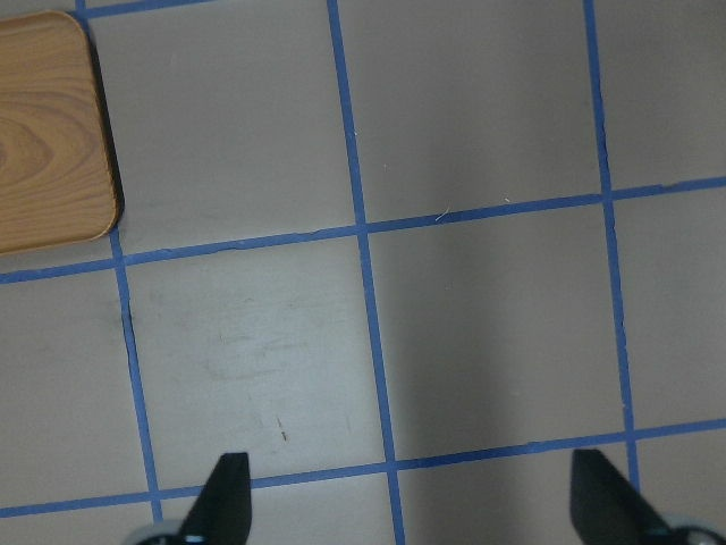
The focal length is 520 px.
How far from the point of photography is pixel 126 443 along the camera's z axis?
53.0cm

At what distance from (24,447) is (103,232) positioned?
238 millimetres

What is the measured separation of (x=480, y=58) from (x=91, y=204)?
404 millimetres

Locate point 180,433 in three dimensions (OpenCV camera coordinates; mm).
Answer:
(-189, 163, 529)

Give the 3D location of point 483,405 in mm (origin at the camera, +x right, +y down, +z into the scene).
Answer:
(116, 135, 525)

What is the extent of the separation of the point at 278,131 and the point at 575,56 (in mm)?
296

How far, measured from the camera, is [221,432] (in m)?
0.528

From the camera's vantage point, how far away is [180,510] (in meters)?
0.534

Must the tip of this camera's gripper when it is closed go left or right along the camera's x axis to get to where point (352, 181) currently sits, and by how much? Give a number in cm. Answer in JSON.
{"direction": "left", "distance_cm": 2.7}

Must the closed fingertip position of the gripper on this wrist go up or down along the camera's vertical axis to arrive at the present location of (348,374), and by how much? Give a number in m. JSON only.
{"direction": "down", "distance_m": 0.044}

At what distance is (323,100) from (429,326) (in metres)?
0.244

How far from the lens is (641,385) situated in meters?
0.523

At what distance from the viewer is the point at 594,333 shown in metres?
0.520

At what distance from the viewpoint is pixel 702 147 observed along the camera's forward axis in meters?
0.509

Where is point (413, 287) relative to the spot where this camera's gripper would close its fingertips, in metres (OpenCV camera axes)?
(0.033, -0.042, 0.358)

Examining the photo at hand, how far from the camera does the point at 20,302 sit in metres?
0.522

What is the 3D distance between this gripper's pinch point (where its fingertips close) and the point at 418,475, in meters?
0.400

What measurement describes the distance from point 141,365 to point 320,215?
0.768 feet

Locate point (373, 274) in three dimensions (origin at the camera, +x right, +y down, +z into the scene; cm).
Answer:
(0.6, 0.3, 51.8)

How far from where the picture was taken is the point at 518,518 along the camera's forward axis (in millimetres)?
532

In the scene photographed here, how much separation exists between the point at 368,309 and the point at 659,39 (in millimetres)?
384

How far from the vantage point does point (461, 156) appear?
0.511 metres
